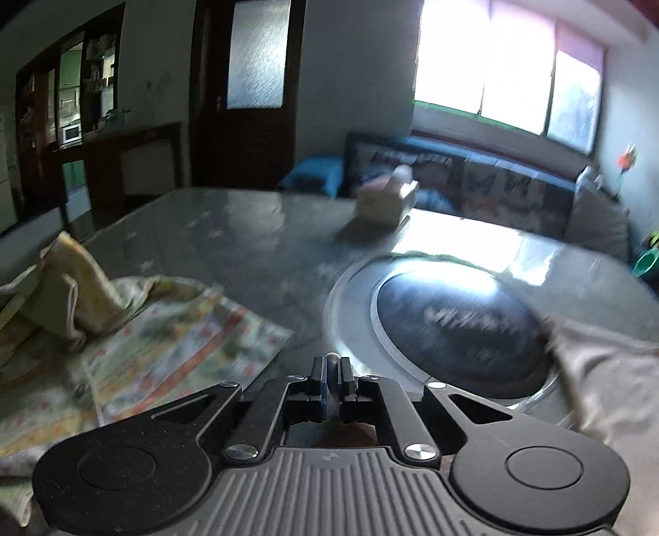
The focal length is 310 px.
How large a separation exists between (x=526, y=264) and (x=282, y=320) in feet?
1.45

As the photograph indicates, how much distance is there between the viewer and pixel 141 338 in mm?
240

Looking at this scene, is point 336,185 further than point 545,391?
Yes

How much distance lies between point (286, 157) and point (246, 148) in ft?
1.30

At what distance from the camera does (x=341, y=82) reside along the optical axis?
1.70 metres

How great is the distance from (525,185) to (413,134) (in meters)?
0.89

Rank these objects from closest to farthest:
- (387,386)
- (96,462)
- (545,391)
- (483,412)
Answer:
(96,462)
(483,412)
(387,386)
(545,391)

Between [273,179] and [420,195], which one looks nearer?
[420,195]

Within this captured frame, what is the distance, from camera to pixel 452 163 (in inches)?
67.06

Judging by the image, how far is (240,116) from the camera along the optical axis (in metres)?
2.07

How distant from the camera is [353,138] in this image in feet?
5.96

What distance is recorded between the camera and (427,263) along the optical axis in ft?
1.42

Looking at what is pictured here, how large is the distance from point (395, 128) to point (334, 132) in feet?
1.37

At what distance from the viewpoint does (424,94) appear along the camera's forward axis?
2244 millimetres

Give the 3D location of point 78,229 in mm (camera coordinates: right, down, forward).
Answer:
(-2422, -567, 2140)

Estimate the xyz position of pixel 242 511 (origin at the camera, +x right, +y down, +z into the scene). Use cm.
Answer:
(-1.6, 3.9, 4.1)

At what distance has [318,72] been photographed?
1.68 m

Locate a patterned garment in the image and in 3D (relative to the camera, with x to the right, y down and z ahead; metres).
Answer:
(165, 346), at (-0.146, 0.051, 0.238)
